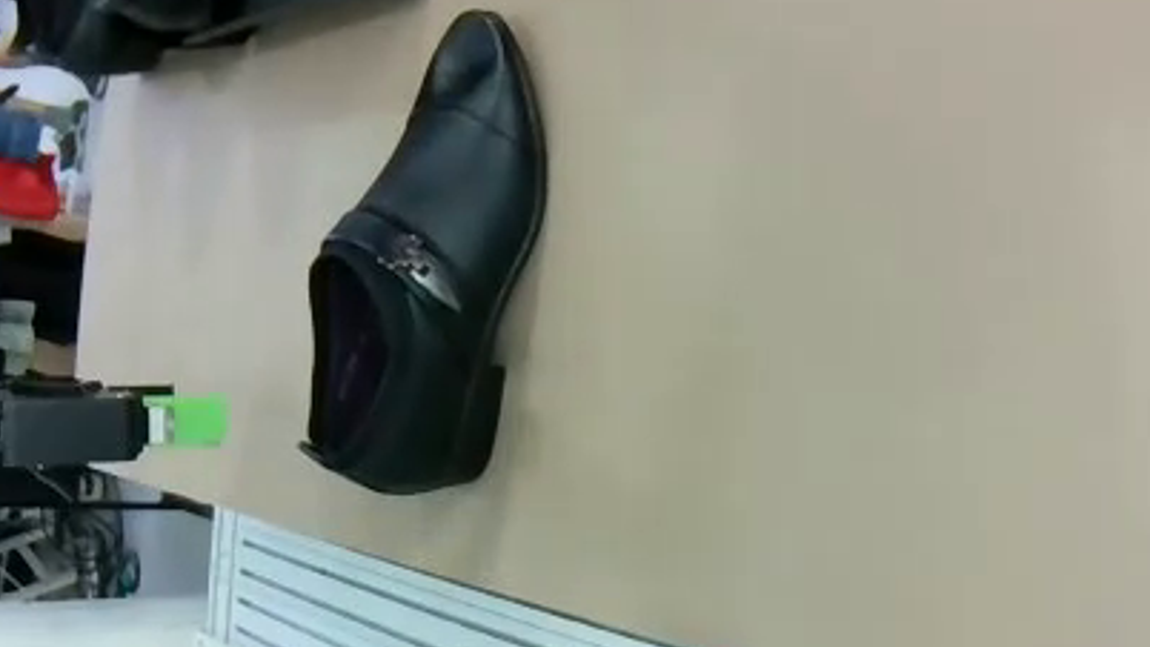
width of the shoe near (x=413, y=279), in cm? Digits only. 10.3
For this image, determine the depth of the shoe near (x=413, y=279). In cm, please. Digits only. 52.6
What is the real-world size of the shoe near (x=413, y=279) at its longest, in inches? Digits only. 10.8
